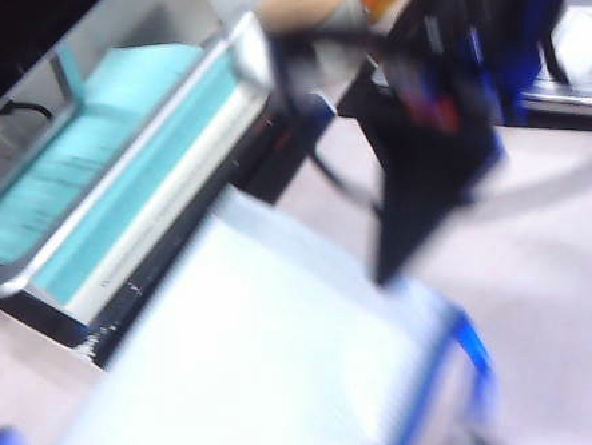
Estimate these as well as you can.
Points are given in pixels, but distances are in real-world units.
<question>How much is the distance from the spot at 477,274 to the spot at 92,71? Roughly is fine.</question>
<answer>Somewhere around 19 inches.</answer>
<question>For this image, is the camera closer to the spot at 535,348 or not, when compared with the spot at 55,251?</question>
<answer>yes</answer>
<question>Depth order question: does the spot at 34,189 come after the spot at 92,71 going away from the camera?</question>
<answer>no</answer>
<question>What's the distance to the spot at 477,274 from the camera position? Roughly is fine.</question>
<answer>15 inches from the camera.</answer>
<question>How far from the camera would you say the spot at 409,218 is? Roughly is fine.</question>
<answer>10 inches.</answer>
<question>For this image, determine the depth of the spot at 99,286. Roughly is fine.</question>
<answer>That's 17 inches.</answer>
